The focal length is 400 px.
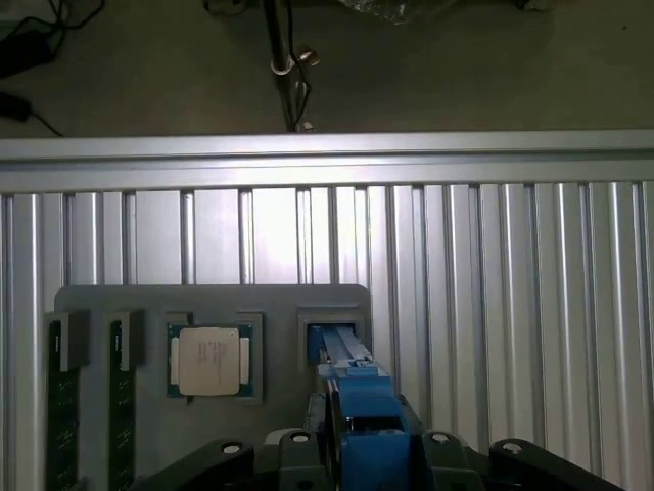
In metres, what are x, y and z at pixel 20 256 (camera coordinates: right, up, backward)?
(-0.207, -0.004, -0.270)

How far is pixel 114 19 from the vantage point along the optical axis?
110.9 cm

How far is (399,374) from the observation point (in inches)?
10.91

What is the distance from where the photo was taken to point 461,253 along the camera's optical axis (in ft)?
0.932

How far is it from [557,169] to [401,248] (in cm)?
13.0

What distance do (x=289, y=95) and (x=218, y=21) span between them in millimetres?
773

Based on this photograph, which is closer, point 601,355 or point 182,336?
point 182,336

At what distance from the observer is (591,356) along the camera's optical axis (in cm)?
28.4

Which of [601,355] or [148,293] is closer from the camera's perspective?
[148,293]

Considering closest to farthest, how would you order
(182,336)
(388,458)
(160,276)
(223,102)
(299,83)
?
(388,458), (182,336), (160,276), (299,83), (223,102)

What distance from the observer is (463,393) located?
27.9cm

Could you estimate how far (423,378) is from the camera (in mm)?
278

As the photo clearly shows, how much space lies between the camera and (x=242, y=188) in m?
0.280

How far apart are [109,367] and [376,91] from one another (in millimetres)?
1049

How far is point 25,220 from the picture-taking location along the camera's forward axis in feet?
0.890

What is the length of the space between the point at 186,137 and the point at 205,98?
36.40 inches

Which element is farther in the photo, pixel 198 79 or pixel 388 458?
pixel 198 79

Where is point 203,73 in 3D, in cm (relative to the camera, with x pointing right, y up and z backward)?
(-34.0, 49.1, -110.9)

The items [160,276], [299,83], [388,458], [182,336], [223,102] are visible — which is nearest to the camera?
[388,458]

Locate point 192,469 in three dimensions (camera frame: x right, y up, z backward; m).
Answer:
(-0.028, -0.046, -0.084)

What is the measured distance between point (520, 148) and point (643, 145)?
0.093 m

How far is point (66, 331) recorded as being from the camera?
236 millimetres

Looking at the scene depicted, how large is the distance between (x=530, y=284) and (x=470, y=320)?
0.051 m
